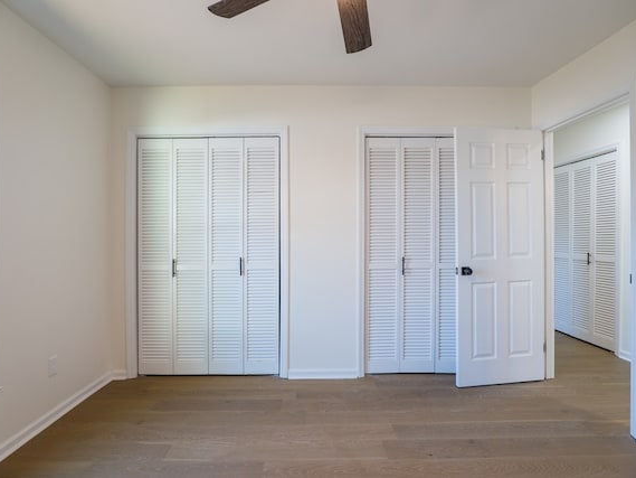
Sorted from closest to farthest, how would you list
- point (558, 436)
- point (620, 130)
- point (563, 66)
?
point (558, 436), point (563, 66), point (620, 130)

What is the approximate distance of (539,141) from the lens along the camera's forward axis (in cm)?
268

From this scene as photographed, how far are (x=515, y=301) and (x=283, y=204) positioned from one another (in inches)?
80.6

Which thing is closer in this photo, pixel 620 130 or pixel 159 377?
pixel 159 377

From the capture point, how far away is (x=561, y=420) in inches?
83.5

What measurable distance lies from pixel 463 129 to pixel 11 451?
359cm

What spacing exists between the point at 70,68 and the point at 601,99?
11.9 feet

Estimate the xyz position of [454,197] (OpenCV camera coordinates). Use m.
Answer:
(1.14, -0.35, 2.74)

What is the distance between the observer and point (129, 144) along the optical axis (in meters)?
2.63

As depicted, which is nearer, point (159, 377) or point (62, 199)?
point (62, 199)

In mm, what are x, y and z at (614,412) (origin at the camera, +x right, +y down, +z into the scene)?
(1978, 1161, 2213)

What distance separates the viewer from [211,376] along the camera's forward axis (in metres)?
2.69

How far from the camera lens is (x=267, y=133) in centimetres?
267

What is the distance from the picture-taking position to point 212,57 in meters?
2.24

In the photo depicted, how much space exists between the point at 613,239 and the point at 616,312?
2.43 ft

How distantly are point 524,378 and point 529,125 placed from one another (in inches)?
83.0

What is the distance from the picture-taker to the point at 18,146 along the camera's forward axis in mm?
1767

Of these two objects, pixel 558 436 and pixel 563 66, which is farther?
pixel 563 66

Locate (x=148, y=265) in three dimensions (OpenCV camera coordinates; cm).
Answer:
(-145, 23, 267)

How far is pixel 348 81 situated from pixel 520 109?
1507 mm

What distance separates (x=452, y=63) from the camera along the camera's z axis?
238 centimetres

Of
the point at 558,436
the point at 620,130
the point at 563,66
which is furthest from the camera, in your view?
the point at 620,130

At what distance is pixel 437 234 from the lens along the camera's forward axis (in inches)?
110
